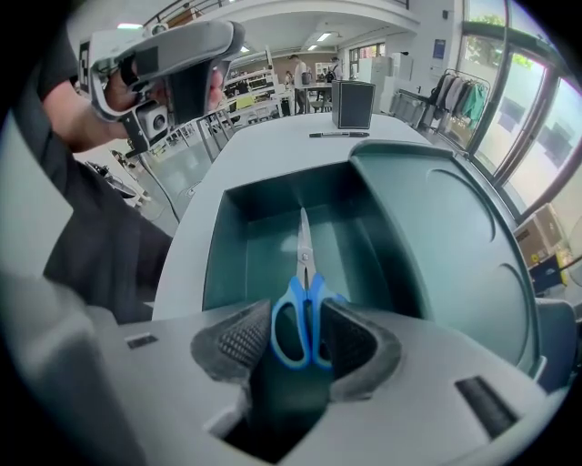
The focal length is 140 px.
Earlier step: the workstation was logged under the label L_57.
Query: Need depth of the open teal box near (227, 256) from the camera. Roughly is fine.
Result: It's 12 centimeters away.
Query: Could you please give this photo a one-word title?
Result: Scissors
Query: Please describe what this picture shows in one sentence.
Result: A gripper with dark textured fingers is positioned at the blue handles of a pair of scissors, which are over an open teal box on a white table in a bright indoor workspace.
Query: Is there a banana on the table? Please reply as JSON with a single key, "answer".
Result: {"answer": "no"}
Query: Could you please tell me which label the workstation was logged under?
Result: The workstation was logged under the label L_57.
